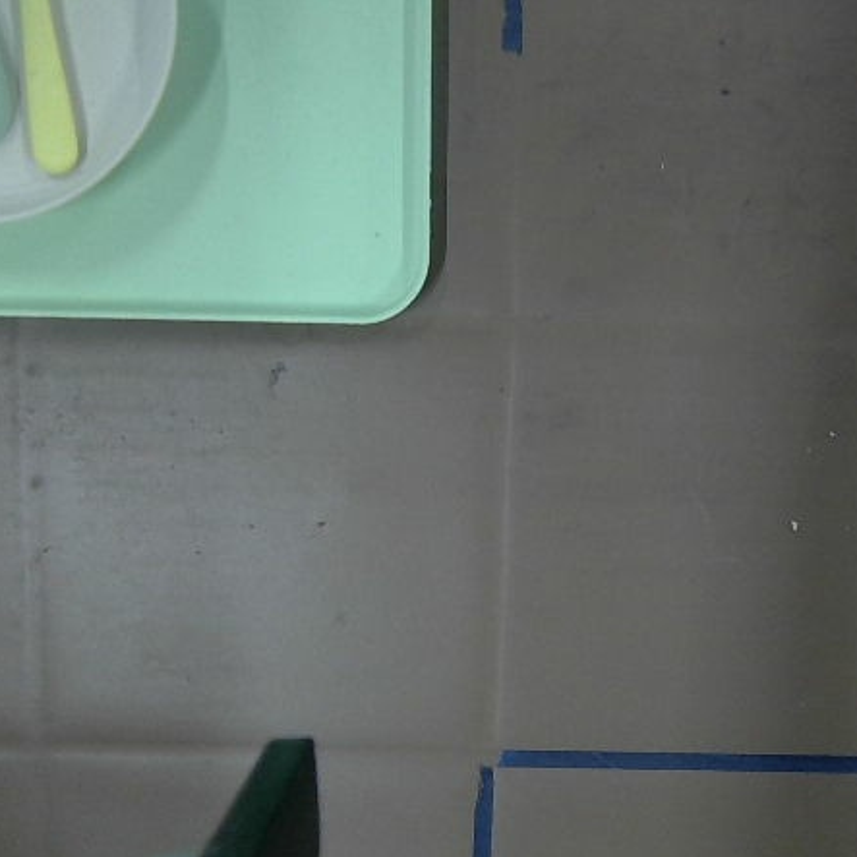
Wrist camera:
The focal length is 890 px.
how far the plate seen at (117, 10) from gripper fingers
No need to be exact.
0.44 meters.
